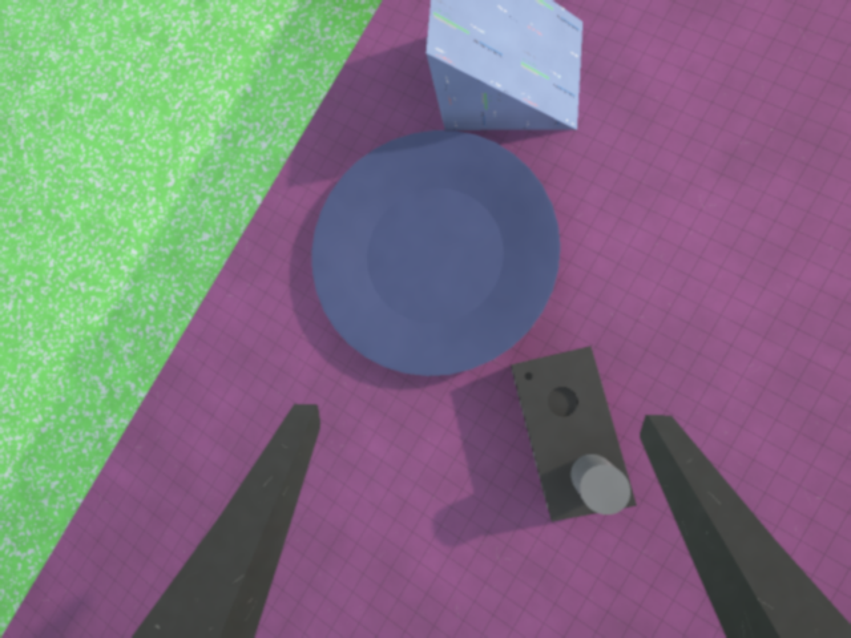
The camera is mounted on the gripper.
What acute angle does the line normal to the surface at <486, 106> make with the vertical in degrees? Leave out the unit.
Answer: 90
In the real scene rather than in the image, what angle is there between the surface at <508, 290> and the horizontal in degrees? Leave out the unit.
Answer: 21
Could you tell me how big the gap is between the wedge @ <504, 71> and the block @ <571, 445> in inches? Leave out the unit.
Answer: 8
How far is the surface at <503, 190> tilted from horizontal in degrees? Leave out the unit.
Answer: 23
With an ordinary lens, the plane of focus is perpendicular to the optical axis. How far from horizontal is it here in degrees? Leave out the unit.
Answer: 12
